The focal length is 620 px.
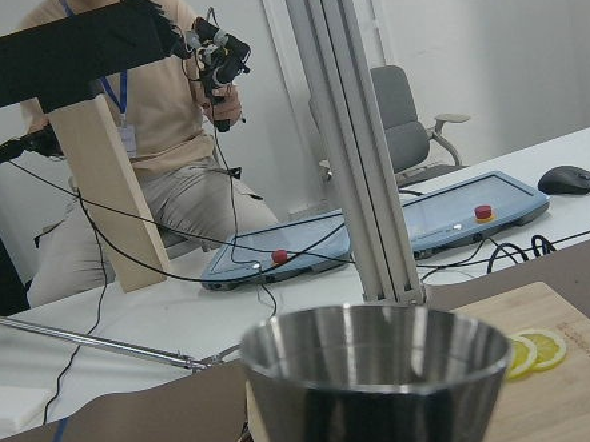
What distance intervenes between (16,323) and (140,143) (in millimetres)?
708

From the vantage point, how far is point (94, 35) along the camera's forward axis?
1.159 meters

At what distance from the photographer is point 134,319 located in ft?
3.867

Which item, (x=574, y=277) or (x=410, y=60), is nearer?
(x=574, y=277)

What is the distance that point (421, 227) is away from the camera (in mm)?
1105

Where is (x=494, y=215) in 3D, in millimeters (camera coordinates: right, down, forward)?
(344, -9, 1057)

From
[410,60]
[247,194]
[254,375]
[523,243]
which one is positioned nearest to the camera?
[254,375]

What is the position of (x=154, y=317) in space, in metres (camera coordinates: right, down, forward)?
(-0.261, 0.179, 1.165)

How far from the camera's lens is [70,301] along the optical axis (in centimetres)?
137.4

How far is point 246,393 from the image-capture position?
2.133 ft

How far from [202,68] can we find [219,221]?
392 millimetres

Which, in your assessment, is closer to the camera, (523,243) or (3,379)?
(523,243)

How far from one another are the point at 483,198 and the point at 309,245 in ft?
1.112

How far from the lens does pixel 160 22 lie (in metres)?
1.186

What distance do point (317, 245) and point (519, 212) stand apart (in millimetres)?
367

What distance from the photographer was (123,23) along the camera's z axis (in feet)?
3.805

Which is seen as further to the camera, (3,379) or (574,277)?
(3,379)

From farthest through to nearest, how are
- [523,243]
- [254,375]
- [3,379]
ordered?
1. [3,379]
2. [523,243]
3. [254,375]

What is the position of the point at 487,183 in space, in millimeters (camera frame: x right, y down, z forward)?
(381, -74, 1212)

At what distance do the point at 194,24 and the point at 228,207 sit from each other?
1.477ft

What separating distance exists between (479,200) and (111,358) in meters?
0.711

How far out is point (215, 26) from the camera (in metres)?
1.262

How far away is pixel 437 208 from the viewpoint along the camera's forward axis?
1164mm
